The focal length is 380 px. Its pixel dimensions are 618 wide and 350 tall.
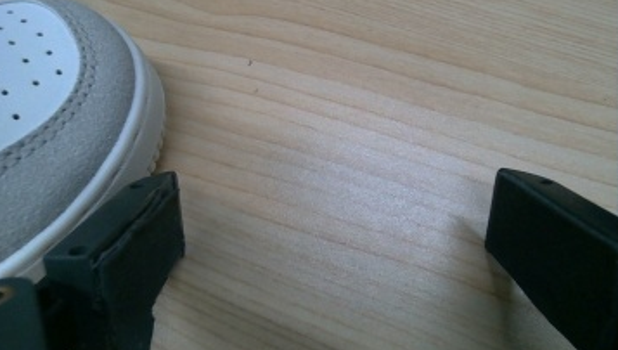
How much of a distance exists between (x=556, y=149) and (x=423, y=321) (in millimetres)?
70

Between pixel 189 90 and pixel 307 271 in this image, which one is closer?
pixel 307 271

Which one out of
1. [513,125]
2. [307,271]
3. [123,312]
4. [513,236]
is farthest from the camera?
[513,125]

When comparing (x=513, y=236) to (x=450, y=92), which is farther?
(x=450, y=92)

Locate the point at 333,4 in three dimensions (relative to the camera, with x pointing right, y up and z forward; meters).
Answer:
(0.010, 0.067, 0.146)

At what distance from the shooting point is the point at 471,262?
0.338ft

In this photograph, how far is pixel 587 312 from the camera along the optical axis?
0.209 ft

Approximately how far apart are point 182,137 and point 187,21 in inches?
2.06

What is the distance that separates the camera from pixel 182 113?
0.403ft

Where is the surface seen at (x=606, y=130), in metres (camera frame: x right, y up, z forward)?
(0.096, 0.014, 0.121)

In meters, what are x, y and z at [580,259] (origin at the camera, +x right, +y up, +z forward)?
(0.046, -0.014, 0.065)

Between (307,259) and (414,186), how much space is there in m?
0.038

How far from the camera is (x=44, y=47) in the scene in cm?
9.4

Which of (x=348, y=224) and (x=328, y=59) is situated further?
(x=328, y=59)

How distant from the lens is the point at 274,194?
0.363 feet

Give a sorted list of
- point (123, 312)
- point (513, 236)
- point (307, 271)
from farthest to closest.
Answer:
point (307, 271), point (513, 236), point (123, 312)

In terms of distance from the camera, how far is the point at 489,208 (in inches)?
4.32

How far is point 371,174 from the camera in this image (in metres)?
0.114

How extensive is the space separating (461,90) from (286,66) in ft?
0.199

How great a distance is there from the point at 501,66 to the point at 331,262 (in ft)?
0.304

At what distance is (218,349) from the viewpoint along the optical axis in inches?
3.67

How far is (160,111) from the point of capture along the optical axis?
0.355 feet

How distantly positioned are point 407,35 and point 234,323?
0.114m
